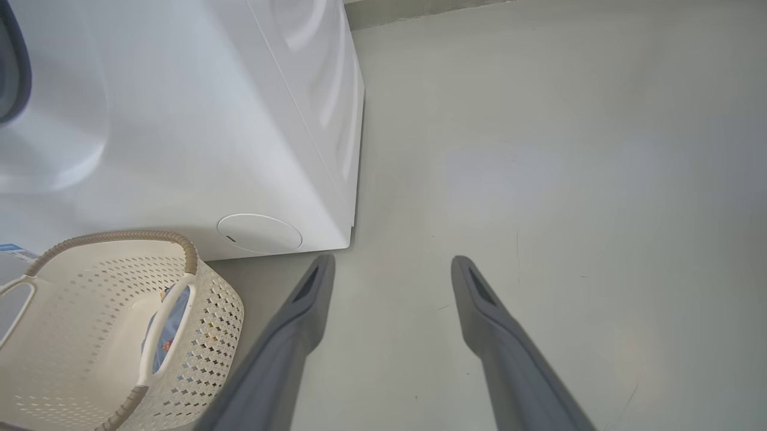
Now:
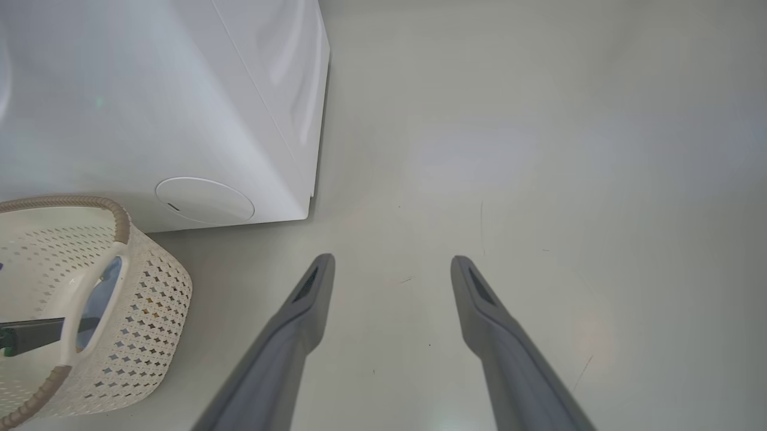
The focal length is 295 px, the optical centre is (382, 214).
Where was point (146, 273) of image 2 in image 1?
[208, 300]
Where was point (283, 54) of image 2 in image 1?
[328, 100]
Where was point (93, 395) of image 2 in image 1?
[161, 413]
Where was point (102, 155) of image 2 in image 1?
[175, 195]
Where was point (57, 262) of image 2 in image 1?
[124, 288]
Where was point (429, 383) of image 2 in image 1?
[473, 412]
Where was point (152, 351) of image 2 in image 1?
[211, 372]
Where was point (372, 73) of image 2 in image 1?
[405, 107]
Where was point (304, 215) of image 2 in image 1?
[346, 244]
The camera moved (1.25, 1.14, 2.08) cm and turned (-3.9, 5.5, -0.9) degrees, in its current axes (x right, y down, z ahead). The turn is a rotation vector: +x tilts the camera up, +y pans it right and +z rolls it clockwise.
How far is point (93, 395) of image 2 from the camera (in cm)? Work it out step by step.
In image 1: (161, 413)
Lens distortion: too large to triangulate
Depth by eye ≈ 24.2 cm
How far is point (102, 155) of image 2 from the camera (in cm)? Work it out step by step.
In image 1: (175, 195)
Lens distortion: too large to triangulate
Depth by eye ≈ 26.8 cm
